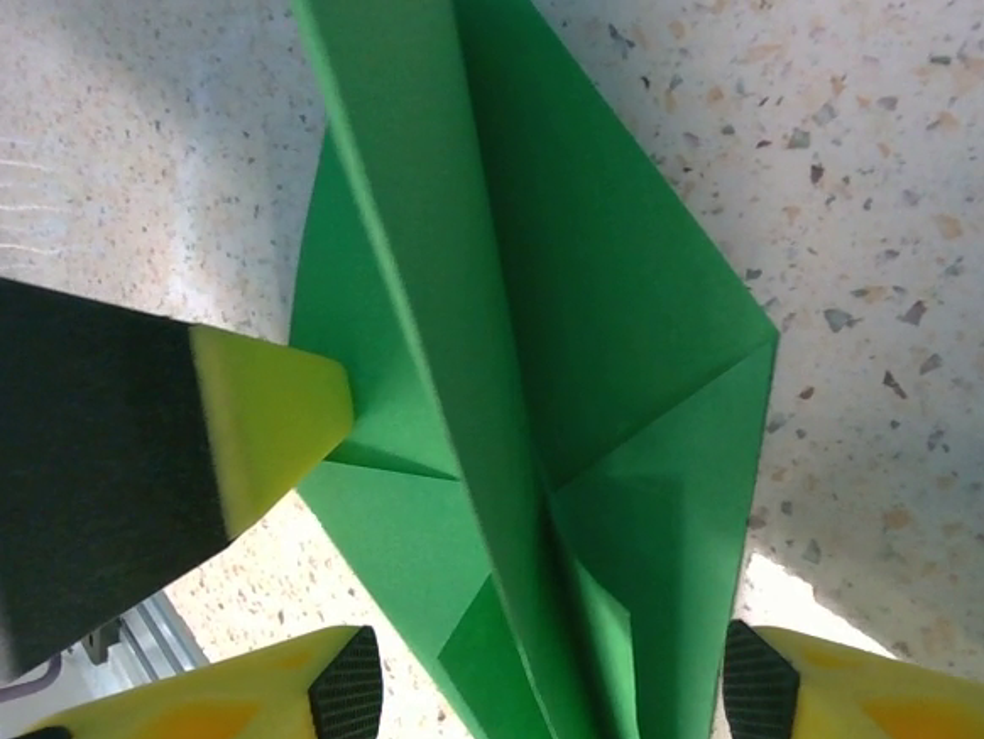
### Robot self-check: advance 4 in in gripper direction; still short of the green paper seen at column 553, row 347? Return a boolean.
False

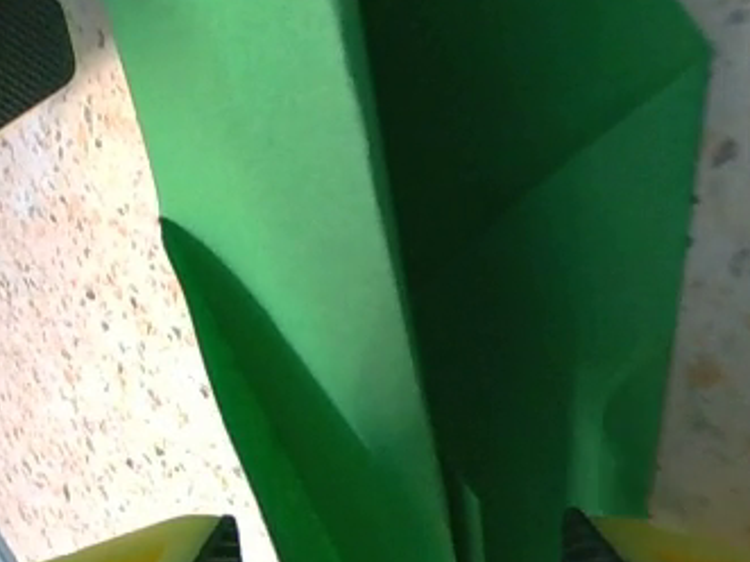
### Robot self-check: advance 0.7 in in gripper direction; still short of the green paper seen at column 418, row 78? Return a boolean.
True

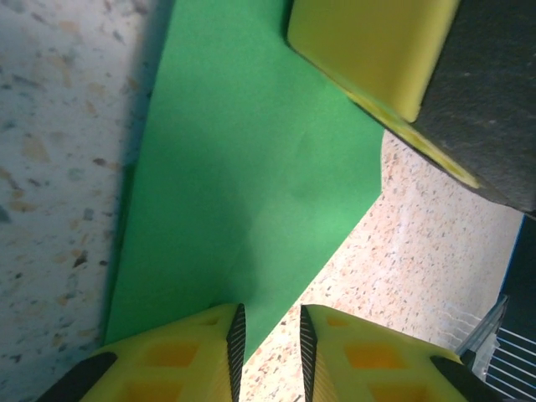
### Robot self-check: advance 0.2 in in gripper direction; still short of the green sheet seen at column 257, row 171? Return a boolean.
True

